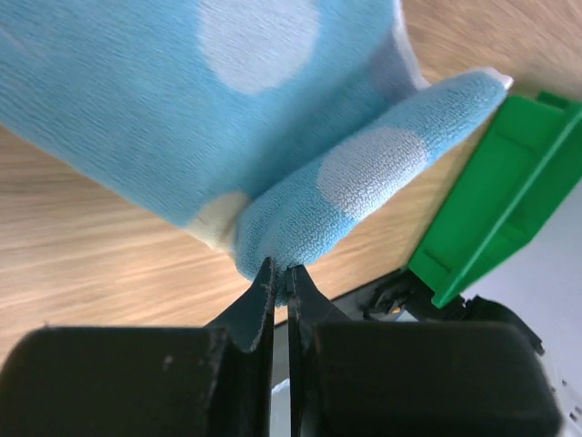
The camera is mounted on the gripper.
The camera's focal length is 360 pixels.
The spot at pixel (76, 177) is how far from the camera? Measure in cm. 12.5 centimeters or so.
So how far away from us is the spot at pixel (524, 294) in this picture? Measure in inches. 26.6 inches or so.
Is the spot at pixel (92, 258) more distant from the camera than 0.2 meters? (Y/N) N
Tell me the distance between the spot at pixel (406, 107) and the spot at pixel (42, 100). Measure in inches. Approximately 5.3 inches.
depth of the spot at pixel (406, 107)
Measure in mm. 155 millimeters.
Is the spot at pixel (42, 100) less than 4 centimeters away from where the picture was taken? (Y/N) N
